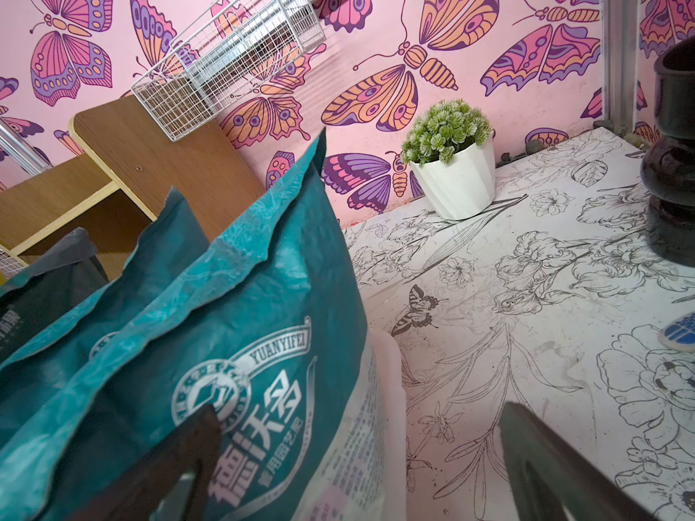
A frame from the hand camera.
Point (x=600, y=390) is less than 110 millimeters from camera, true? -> No
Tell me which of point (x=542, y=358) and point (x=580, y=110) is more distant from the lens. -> Point (x=580, y=110)
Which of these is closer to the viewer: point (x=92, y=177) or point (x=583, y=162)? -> Point (x=583, y=162)
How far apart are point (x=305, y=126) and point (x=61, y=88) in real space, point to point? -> ~516 millimeters
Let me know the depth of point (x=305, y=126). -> ~608 millimeters
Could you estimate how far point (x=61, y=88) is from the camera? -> ~631 millimeters
